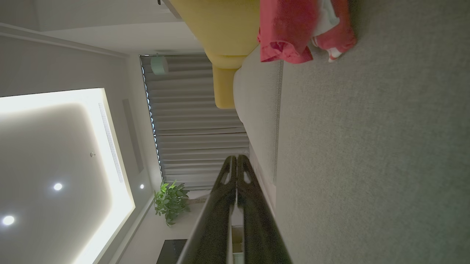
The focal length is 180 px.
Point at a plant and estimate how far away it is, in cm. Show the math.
Position in the image: (170, 200)
Edges: (154, 205), (186, 201)
Apparent size = √((186 - 154)² + (205 - 201)²) = 32 px
Physical size ≈ 58.6 cm
Depth = focal length × physical size / apparent size = 180 × 58.6 / 32 = 329.6 cm
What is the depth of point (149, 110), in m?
3.602
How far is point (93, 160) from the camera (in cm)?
258.1
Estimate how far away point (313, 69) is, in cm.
22.0
